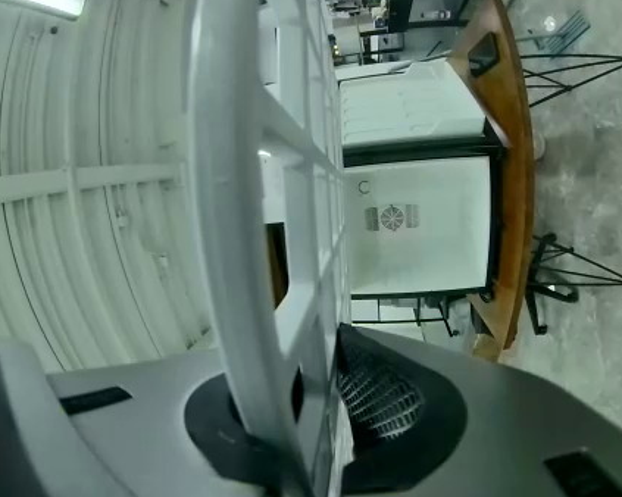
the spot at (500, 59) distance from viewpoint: 30.5 centimetres
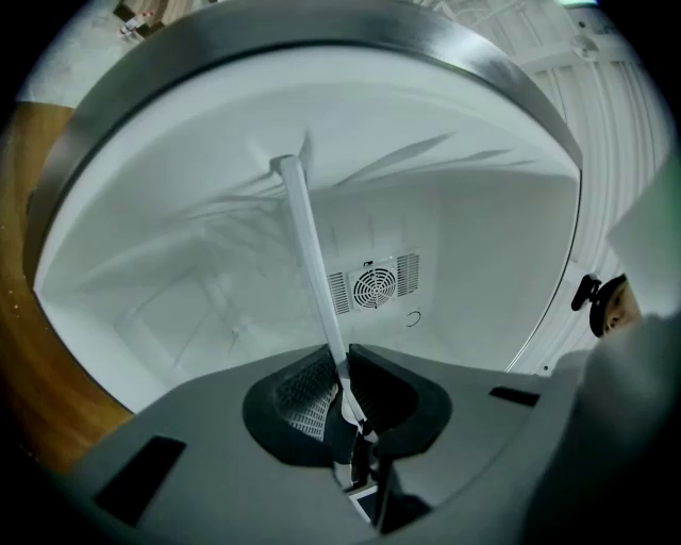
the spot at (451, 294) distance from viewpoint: 26.7 centimetres
